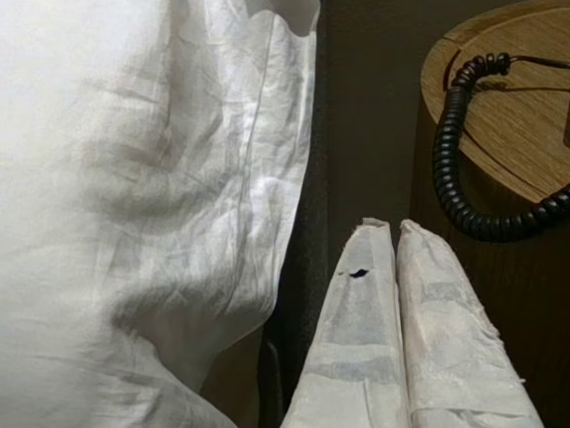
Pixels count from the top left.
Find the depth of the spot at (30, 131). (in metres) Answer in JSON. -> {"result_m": 0.31}
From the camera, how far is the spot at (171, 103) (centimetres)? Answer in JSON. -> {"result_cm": 37}
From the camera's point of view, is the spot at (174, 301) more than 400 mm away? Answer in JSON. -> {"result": false}
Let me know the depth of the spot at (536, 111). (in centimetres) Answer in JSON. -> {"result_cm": 45}
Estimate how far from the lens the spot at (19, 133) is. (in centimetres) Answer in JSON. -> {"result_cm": 31}
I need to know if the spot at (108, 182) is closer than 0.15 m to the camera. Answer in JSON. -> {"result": false}
